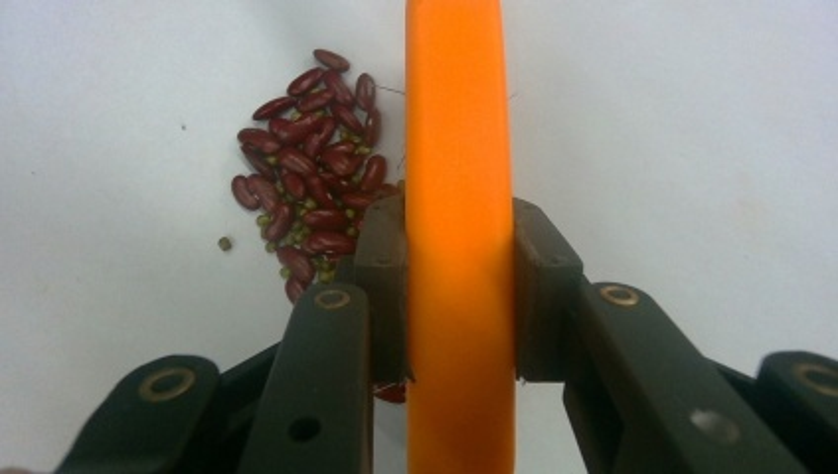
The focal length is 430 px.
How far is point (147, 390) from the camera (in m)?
0.06
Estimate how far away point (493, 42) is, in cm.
8.5
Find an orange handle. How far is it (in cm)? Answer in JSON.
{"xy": [461, 326], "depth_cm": 8.3}
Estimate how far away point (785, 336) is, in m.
0.18
